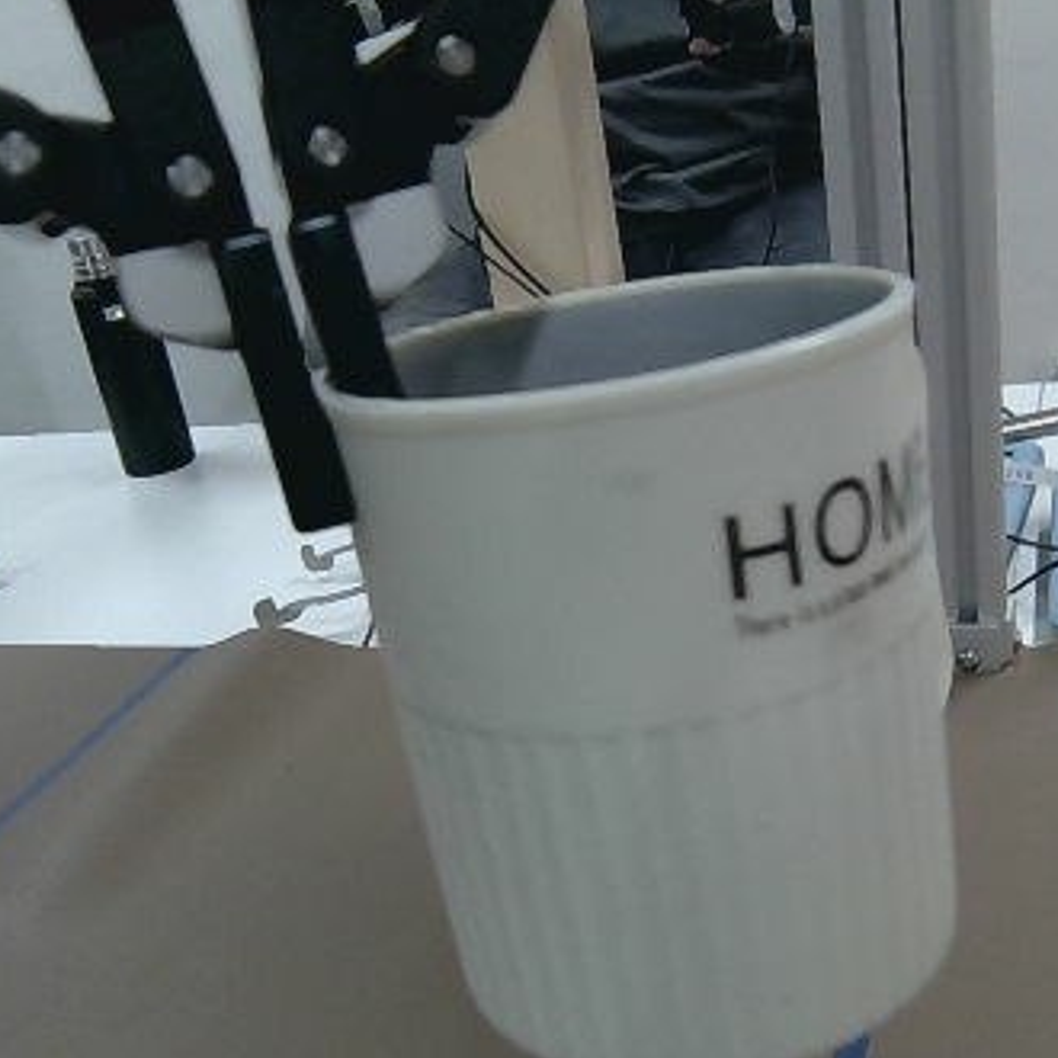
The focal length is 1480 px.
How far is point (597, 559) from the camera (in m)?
0.243
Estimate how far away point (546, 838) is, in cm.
26.9
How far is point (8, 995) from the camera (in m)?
0.544
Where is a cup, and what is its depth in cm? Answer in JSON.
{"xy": [684, 716], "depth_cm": 25.4}
